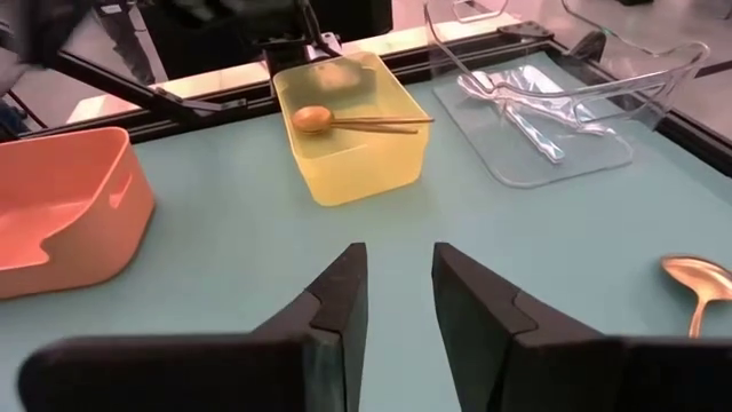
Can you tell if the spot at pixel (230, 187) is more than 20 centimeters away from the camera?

yes

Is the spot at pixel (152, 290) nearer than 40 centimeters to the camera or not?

yes

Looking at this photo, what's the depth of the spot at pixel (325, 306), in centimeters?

7 centimeters

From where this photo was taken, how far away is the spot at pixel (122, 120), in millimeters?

494 millimeters

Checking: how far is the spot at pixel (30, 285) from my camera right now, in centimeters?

31 centimeters

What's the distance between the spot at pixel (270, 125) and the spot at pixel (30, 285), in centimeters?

29 centimeters

